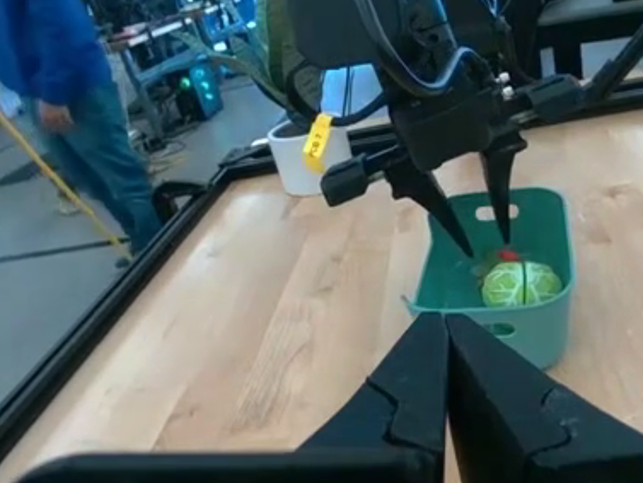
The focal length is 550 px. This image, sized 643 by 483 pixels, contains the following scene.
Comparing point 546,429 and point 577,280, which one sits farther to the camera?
point 577,280

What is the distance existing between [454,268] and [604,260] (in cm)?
11.6

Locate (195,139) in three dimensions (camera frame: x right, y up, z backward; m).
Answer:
(-0.878, 0.727, -4.097)

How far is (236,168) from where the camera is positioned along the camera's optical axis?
79.8 cm

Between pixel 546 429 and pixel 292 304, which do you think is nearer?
pixel 546 429

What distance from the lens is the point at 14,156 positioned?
5283mm

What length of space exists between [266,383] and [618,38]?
34.37 inches

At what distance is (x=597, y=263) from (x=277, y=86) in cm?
39.9

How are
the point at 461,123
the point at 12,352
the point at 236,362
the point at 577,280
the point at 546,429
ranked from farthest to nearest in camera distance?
the point at 12,352 → the point at 236,362 → the point at 577,280 → the point at 461,123 → the point at 546,429

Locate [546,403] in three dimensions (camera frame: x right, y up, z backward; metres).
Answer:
(0.028, -0.020, -0.065)

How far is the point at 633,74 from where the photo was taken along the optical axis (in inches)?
27.85

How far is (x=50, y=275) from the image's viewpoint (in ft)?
9.334

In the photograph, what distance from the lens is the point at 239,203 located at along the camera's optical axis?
2.361 ft

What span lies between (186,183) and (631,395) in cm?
59.0

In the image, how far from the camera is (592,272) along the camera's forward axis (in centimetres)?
39.0

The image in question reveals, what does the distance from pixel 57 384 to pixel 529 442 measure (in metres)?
0.471

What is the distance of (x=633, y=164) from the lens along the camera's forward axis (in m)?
0.519

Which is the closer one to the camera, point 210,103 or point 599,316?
point 599,316

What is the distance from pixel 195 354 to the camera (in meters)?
0.450

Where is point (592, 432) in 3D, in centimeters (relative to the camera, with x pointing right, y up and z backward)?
(3.0, -2.1, -5.8)

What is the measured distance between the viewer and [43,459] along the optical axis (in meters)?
0.391

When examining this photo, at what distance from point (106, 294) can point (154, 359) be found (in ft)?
0.423

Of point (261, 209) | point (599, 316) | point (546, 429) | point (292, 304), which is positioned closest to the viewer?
point (546, 429)
